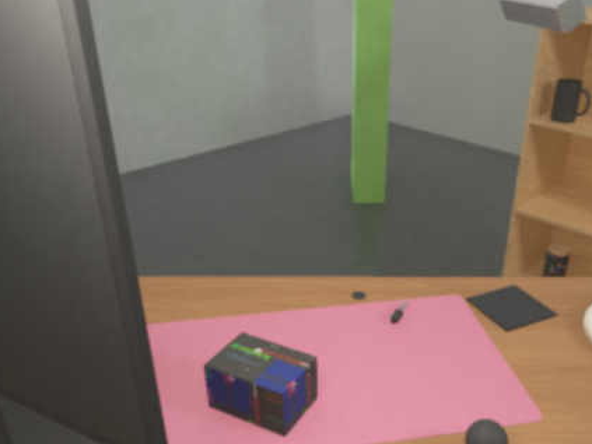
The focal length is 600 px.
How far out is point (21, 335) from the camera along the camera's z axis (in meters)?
0.420

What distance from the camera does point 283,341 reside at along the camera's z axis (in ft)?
2.559

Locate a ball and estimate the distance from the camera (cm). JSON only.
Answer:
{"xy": [486, 440], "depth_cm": 55.8}

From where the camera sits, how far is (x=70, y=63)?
292 mm

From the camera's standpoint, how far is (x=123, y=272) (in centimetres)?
33.4

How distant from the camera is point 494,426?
56.6cm

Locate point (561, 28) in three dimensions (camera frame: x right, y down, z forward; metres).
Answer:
(0.220, -0.159, 0.493)

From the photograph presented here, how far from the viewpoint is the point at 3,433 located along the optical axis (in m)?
0.581

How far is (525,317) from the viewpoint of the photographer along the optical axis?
803 mm

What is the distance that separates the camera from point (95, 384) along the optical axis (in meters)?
0.395

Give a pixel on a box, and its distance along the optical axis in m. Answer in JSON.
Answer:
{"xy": [262, 383], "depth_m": 0.614}

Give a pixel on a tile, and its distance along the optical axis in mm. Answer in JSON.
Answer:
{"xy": [511, 307], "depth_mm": 826}
